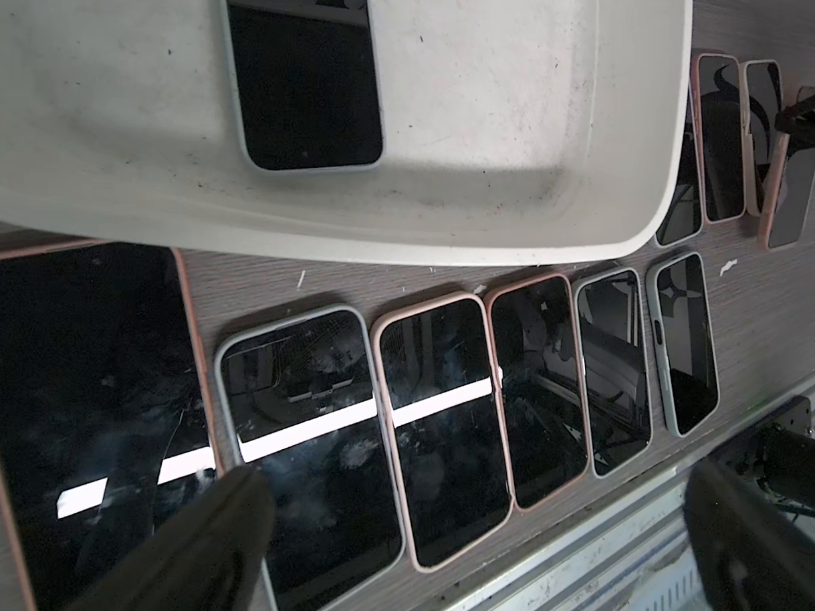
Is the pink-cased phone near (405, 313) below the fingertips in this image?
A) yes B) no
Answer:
B) no
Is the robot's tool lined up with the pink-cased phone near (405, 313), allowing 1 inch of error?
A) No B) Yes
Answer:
A) No
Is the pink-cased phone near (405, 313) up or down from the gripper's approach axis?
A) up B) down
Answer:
B) down
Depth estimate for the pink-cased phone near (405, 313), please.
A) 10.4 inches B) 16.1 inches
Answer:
A) 10.4 inches
